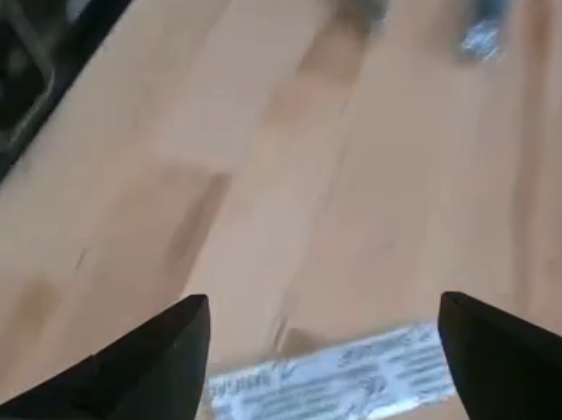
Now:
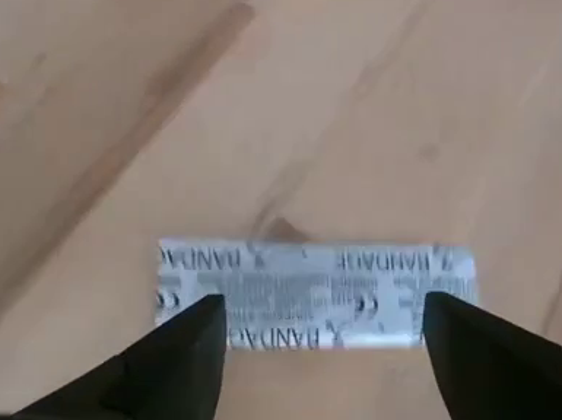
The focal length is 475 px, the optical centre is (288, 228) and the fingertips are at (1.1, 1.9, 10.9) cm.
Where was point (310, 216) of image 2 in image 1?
[312, 328]
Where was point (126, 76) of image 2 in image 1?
[149, 252]
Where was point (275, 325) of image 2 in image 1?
out of view
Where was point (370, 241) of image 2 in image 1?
[362, 336]
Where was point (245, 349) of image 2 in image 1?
out of view
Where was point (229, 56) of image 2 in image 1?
[221, 216]
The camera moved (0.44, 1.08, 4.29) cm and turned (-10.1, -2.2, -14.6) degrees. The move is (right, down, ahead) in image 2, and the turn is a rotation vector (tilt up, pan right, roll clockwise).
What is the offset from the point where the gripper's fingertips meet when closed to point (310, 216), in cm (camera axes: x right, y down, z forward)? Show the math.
Same point in image 1: (312, 328)
Lens distortion: small
Corrected for the turn = (312, 328) rotated by (10.1, 2.2, 14.6) degrees = (314, 249)
Parallax in y = 249 - 216 = 33 px
Pixels from centre = 249 - 228 = 21 px
Depth = (focal length × move down - pixels from centre × move ahead) / parallax = (475 × 1.08 - 21 × 4.29) / 33 = (513 - 90.09) / 33 = 422.91 / 33 = 12.8 cm
Right of the camera = (x - centre x) × depth / focal length = (310 - 288) × 12.8 / 475 = 0.6 cm
Down from the camera = (y - centre y) × depth / focal length = (216 - 228) × 12.8 / 475 = -0.3 cm
From the fingertips = (right, down, depth) - fingertips = (0.6, -0.3, 12.8) - (1.1, 1.9, 10.9) = (-0.5, -2.2, 1.9) cm
Would closing now pinch that exact spot? no
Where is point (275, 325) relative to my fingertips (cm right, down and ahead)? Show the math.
Same point in image 1: out of view, so can't triangulate
Depth by eye ≈ 12.7 cm
Right of the camera = (x - centre x) × depth / focal length = (275 - 288) × 12.7 / 475 = -0.3 cm
Down from the camera = (y - centre y) × depth / focal length = (325 - 228) × 12.7 / 475 = 2.6 cm
From the fingertips = (right, down, depth) - fingertips = (-0.3, 2.6, 12.7) - (1.1, 1.9, 10.9) = (-1.4, 0.7, 1.8) cm
Would closing now pinch that exact spot? maybe
